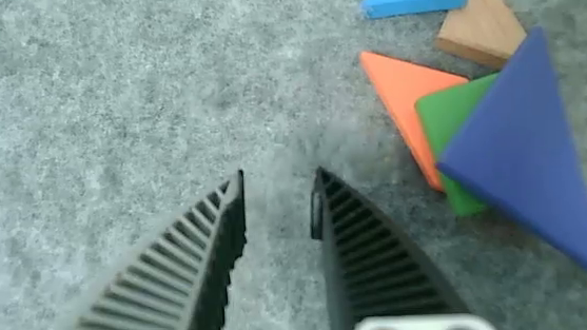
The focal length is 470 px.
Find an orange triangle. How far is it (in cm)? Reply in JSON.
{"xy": [400, 81], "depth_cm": 15.1}
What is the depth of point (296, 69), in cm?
16.9
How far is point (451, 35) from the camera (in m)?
0.150
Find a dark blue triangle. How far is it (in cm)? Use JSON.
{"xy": [513, 155], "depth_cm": 12.3}
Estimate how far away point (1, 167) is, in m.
0.185
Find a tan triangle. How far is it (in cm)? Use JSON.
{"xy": [483, 32], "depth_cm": 14.8}
